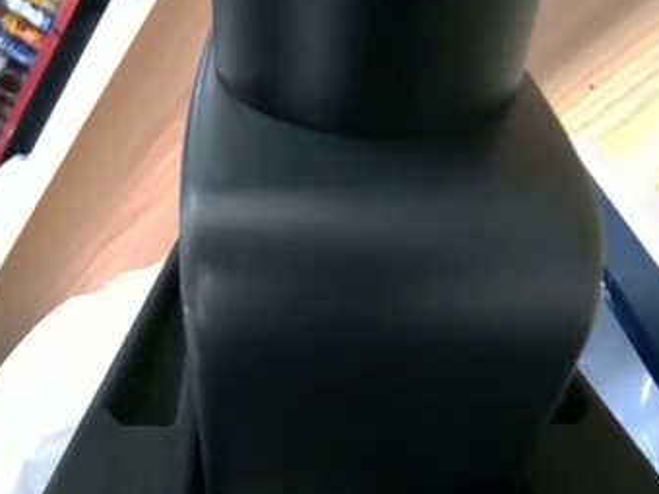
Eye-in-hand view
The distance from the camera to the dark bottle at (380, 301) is 5.5cm.
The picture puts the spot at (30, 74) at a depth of 205.0cm.
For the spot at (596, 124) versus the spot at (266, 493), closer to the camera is the spot at (266, 493).
